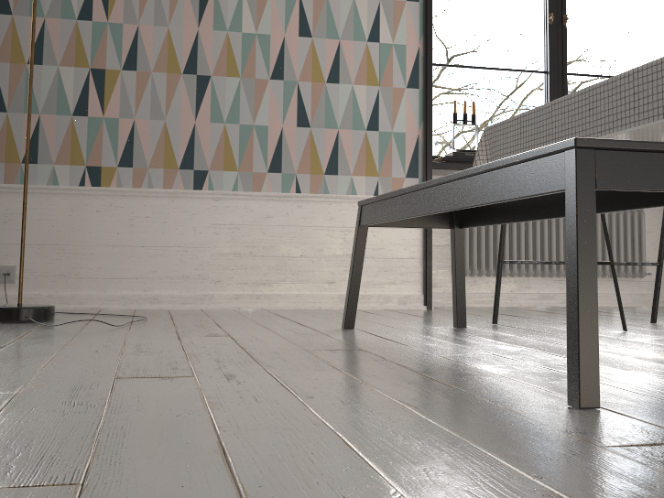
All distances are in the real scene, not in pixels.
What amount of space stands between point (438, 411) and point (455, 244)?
1706 mm

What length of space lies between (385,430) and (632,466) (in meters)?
0.33

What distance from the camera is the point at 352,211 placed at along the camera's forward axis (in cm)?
428

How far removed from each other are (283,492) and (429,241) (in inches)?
140

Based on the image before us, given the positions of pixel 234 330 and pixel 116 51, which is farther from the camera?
pixel 116 51

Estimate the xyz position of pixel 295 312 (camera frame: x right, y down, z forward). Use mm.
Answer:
(-173, 299, 3872)

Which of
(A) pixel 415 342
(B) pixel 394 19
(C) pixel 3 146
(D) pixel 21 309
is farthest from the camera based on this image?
(B) pixel 394 19

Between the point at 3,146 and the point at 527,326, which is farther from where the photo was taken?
the point at 3,146

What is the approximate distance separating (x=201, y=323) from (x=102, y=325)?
36 centimetres

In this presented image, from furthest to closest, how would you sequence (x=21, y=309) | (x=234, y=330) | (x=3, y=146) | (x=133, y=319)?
(x=3, y=146), (x=133, y=319), (x=21, y=309), (x=234, y=330)

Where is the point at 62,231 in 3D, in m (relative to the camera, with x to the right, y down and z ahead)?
(-1.31, -0.09, 3.96)

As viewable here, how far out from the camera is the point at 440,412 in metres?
1.29

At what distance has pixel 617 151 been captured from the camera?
1.43m

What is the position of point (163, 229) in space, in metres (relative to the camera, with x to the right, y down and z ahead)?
(-0.84, -0.10, 4.06)

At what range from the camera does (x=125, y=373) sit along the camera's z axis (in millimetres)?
1693

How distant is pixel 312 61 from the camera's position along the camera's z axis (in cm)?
425

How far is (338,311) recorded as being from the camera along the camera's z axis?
13.2 ft

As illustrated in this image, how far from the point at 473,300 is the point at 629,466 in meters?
3.78

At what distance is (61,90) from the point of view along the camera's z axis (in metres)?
3.97

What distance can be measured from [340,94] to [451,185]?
7.82 feet

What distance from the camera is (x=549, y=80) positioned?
15.6 feet

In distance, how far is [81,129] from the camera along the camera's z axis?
13.1ft

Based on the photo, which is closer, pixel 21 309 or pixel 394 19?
pixel 21 309
